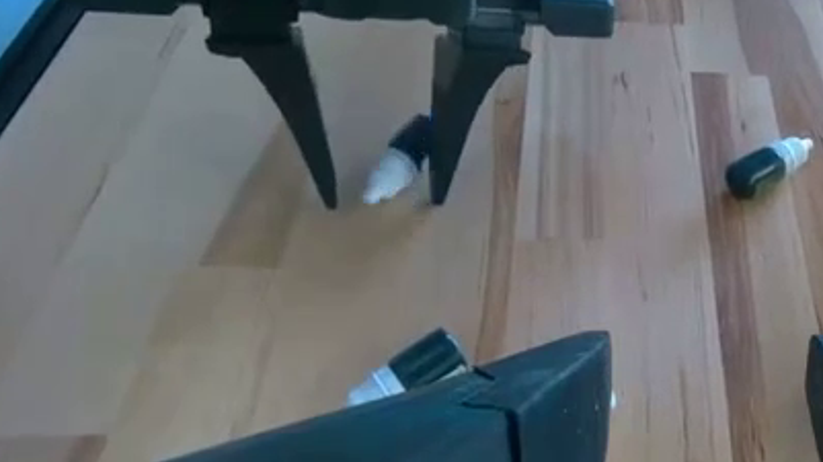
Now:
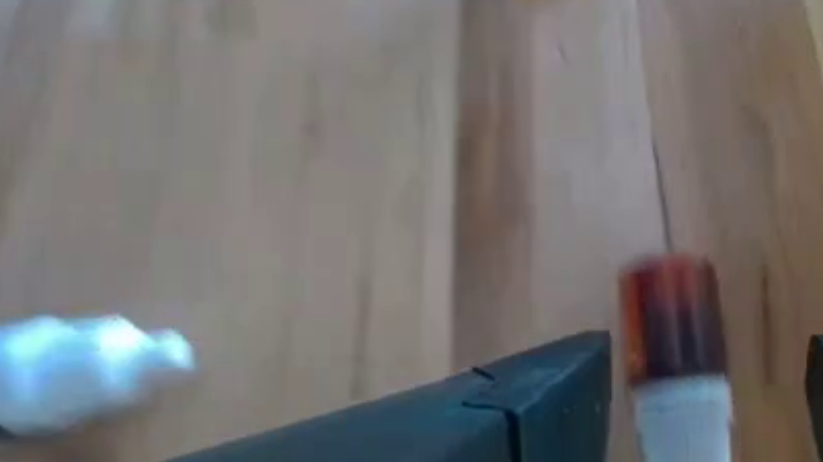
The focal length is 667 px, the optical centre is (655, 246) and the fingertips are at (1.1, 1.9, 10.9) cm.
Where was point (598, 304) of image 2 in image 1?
[796, 398]
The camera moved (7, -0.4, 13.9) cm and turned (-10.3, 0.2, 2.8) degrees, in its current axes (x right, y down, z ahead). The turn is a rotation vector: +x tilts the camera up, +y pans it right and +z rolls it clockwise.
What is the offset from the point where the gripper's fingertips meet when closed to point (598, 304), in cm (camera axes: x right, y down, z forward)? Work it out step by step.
Same point in image 1: (796, 398)
Lens distortion: small
With the camera's turn undone = (796, 398) rotated by (10.3, -0.2, -2.8) degrees = (795, 269)
Parallax in x = 795 − 598 = 197 px
Pixels from centre = 795 − 655 = 140 px
Depth = (focal length × move right − pixels from centre × move ahead) / parallax = (667 × 7 − 140 × 13.9) / 197 = (4669 − 1946) / 197 = 2723 / 197 = 13.8 cm
Right of the camera = (x − centre x) × depth / focal length = (598 − 655) × 13.8 / 667 = -1.2 cm
Down from the camera = (y − centre y) × depth / focal length = (304 − 246) × 13.8 / 667 = 1.2 cm
Offset = (right, down, depth) − fingertips = (-1.2, 1.2, 13.8) − (1.1, 1.9, 10.9) = (-2.3, -0.7, 2.9) cm
If I closed now, would that point be between the fingertips? no
